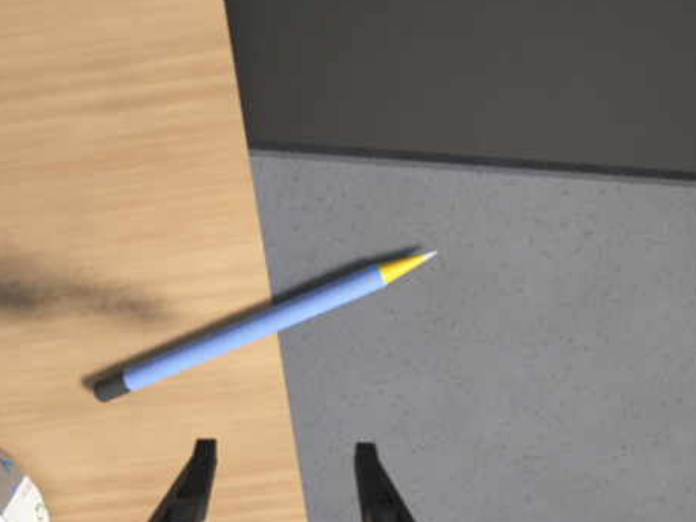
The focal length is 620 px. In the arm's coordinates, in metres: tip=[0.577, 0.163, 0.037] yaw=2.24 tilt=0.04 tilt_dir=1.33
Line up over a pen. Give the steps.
Pen: pixel (255, 327)
Going straight down, the gripper lands at: (284, 339)
Offset right in the image ≈ -0.011 m
Offset up in the image ≈ 0.009 m
Image right, in the arm's axes = (cos(yaw), sin(yaw)) = (cos(2.24), sin(2.24)) = (-0.620, 0.784)
Image up, in the arm's axes = (-sin(yaw), cos(yaw)) = (-0.784, -0.620)
Move = offset right · image right + offset up · image up = -0.011 · (-0.620, 0.784) + 0.009 · (-0.784, -0.620) = (0.000, -0.014) m
Goal = tip + move = (0.577, 0.163) + (0.000, -0.014) = (0.577, 0.149) m
Distance to move = √(0.000² + (-0.014)²) = 0.014 m
Already lined up (within 0.02 m)? 0.014 < 0.02, so yes
